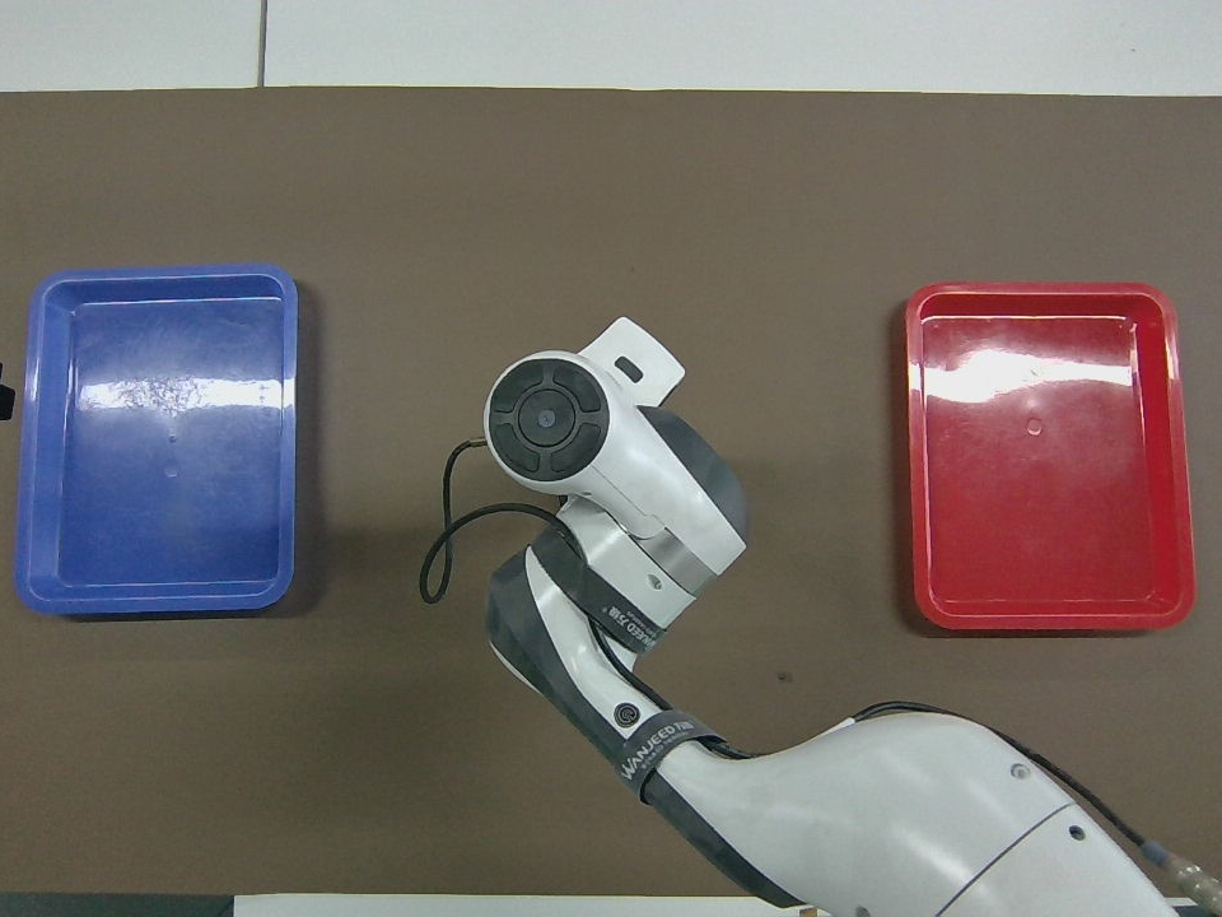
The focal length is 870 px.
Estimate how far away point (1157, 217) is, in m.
0.886
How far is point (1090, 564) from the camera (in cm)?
84.2
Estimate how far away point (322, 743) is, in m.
0.823
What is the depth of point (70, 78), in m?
0.913
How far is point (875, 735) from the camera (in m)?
0.404
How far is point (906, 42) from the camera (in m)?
0.910
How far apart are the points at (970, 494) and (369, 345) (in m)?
0.612
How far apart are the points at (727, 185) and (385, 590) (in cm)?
53.0
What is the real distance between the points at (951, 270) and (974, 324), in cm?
5.9
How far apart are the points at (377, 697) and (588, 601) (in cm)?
41.7
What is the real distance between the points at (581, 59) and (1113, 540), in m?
0.721
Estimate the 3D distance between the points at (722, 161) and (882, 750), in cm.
66.1
